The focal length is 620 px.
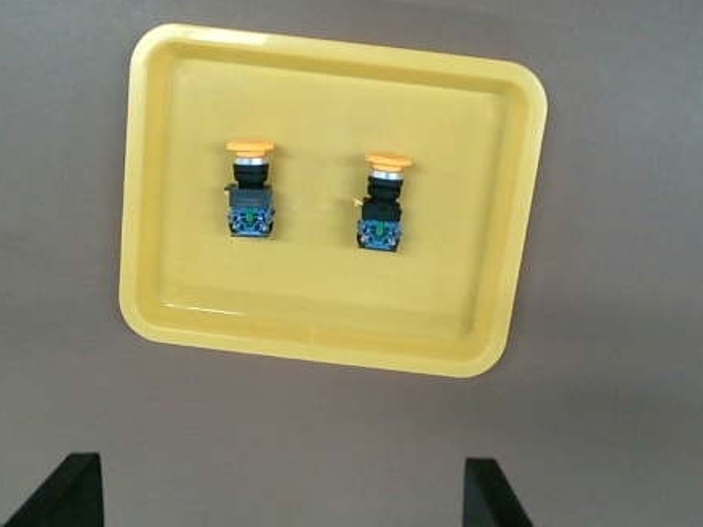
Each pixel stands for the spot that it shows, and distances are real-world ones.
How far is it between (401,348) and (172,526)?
290 millimetres

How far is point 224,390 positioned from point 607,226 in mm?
370

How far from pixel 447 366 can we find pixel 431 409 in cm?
5.9

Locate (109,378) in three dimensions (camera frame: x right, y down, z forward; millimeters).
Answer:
(-225, 107, 570)

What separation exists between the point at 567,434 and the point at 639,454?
0.231 feet

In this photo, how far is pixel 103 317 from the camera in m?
0.557

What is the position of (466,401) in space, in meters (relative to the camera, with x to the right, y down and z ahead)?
(0.105, 0.126, 0.574)

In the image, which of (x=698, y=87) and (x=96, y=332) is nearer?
(x=698, y=87)

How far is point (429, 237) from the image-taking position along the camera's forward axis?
54.2 cm

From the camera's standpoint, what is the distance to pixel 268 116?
51.8 cm

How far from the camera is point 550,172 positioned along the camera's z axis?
0.529m

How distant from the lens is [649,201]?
53.4 centimetres

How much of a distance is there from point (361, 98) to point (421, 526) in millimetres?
404

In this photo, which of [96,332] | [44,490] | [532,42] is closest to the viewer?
[44,490]

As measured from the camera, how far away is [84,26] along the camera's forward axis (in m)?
0.501

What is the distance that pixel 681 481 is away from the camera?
1.941 feet

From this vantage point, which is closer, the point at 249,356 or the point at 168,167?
the point at 168,167

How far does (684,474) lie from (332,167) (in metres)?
0.435

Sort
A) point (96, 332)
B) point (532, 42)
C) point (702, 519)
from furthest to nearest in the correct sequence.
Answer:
point (702, 519) > point (96, 332) > point (532, 42)

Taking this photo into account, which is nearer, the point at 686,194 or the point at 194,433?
the point at 686,194

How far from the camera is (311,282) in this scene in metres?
0.551

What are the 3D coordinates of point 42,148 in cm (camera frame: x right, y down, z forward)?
(-26.8, -10.0, 52.3)

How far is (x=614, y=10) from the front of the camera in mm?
500
